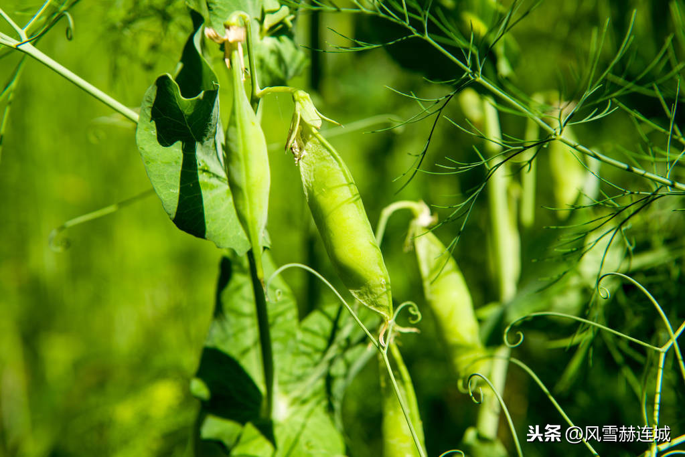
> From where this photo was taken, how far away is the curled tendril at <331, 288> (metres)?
Approximately 0.179 m
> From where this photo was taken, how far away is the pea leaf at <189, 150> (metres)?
Approximately 0.194 m
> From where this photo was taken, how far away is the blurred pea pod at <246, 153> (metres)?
Approximately 0.175 m
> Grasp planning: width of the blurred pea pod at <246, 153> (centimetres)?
Approximately 1.2 cm
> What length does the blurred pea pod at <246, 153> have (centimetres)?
Approximately 7.2 cm
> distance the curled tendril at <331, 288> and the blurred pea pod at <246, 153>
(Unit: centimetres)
Approximately 4.5 cm
